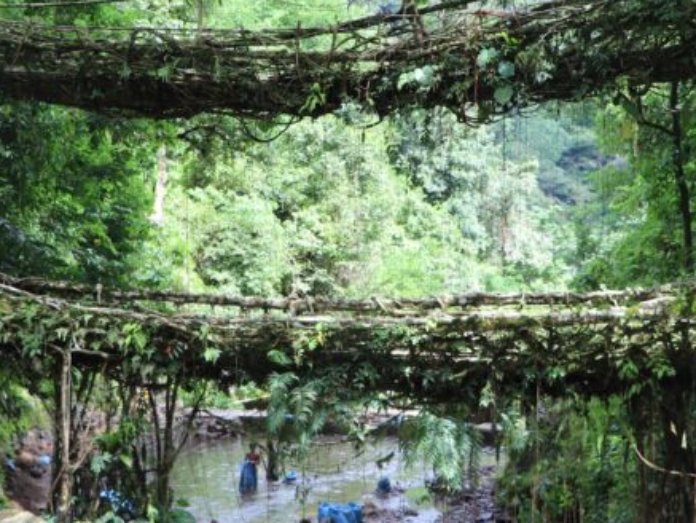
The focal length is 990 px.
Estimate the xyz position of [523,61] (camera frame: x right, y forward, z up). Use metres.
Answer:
(1.33, 7.53, 1.52)

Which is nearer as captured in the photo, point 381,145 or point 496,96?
point 496,96

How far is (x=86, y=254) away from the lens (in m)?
12.4

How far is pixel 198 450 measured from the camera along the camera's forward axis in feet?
60.0

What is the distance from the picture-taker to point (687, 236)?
454 inches

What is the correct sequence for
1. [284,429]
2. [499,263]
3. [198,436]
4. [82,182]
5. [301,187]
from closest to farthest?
[284,429] → [82,182] → [198,436] → [301,187] → [499,263]

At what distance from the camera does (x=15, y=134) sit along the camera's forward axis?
37.2ft

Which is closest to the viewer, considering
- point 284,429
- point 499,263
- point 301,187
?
point 284,429

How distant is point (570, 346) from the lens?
724 centimetres

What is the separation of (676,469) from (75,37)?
6187mm

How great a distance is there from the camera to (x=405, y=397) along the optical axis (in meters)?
7.53

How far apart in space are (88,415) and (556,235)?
80.3ft

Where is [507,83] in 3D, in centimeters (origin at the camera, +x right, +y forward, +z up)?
(121, 754, 135)

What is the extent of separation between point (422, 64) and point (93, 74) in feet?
9.35

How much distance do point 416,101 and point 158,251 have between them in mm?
7930

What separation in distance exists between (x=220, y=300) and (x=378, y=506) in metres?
8.97

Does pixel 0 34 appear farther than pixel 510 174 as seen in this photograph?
No

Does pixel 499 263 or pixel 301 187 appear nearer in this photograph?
pixel 301 187

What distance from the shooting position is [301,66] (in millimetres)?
7964

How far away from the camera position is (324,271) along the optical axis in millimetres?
24288

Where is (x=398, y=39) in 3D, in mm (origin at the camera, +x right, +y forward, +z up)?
(402, 7823, 1757)

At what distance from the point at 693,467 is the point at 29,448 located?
9958 mm

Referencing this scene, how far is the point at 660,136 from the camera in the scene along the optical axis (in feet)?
40.8
